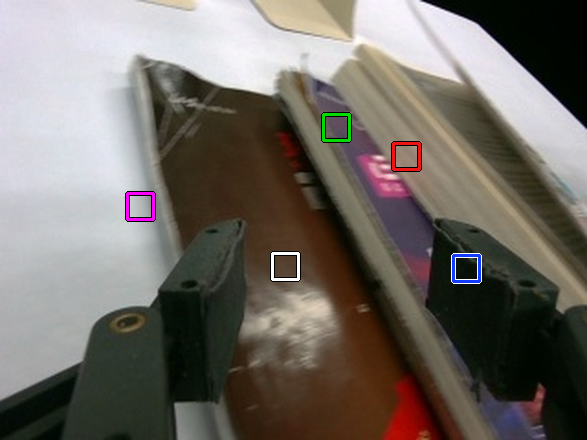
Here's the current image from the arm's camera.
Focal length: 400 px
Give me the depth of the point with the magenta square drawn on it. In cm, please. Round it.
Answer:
Around 15 centimetres.
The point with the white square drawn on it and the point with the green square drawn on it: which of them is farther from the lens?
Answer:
The point with the green square drawn on it.
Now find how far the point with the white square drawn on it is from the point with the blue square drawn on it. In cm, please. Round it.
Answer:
Around 8 centimetres.
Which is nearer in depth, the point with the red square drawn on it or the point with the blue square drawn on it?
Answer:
The point with the blue square drawn on it.
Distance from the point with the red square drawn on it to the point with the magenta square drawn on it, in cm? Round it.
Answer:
Around 12 centimetres.
